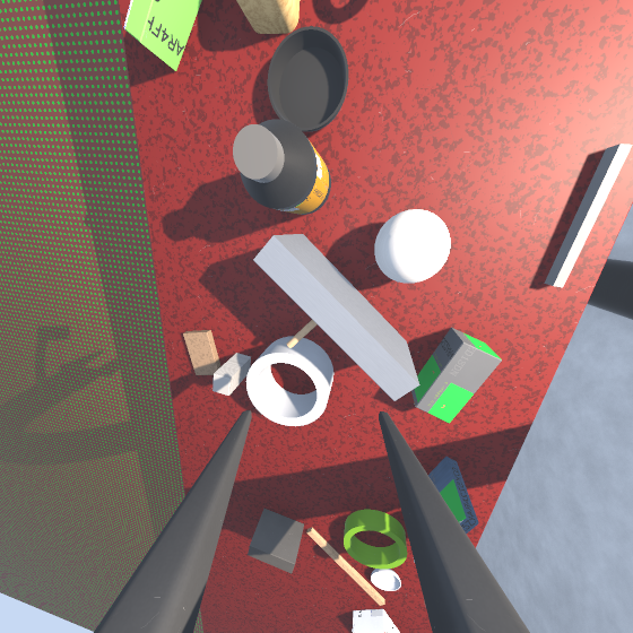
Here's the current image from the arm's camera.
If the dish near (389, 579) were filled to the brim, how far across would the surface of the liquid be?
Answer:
47 mm
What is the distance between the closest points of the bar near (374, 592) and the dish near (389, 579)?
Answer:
21 mm
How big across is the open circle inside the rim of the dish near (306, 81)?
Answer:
70 mm
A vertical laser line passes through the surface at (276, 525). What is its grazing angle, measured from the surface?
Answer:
0°
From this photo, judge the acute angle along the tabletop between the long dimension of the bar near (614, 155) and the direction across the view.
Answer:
82°
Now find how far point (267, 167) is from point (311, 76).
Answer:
152 mm
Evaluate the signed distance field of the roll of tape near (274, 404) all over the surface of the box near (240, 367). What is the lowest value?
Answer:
16 mm
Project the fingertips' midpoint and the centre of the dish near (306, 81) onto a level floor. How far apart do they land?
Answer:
222 mm
